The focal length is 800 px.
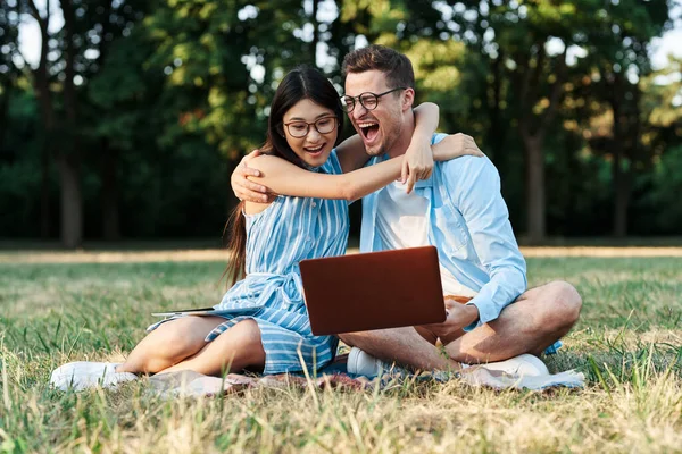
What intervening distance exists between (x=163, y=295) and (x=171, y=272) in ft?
11.0

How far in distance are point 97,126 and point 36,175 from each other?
10.5 m

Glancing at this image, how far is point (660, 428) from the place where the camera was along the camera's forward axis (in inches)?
92.5

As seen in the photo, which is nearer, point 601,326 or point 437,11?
point 601,326

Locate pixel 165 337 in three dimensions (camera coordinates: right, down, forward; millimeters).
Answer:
(-742, 468, 3389)

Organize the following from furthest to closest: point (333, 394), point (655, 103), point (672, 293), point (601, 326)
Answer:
1. point (655, 103)
2. point (672, 293)
3. point (601, 326)
4. point (333, 394)

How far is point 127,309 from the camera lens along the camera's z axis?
5777 mm

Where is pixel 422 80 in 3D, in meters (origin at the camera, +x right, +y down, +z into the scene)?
(1.76, -3.20, 17.42)

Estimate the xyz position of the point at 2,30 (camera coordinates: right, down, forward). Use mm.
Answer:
(-9554, -5572, 22672)

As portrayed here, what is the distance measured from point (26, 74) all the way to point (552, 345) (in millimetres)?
25041

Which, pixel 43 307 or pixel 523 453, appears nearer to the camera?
pixel 523 453

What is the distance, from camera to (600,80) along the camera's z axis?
2469 centimetres

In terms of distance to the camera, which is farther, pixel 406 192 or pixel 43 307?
pixel 43 307

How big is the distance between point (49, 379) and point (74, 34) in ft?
65.6

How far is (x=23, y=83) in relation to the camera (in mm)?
29000

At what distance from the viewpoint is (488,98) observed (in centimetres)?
2270

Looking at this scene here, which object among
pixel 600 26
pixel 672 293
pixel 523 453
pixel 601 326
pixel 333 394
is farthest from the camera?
pixel 600 26

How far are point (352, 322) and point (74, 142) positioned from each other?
19119mm

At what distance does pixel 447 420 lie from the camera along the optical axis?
251cm

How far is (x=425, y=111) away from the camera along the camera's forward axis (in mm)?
3854

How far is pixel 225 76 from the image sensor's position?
1839cm

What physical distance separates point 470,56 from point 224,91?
18.6 ft

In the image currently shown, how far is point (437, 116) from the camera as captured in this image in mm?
3779
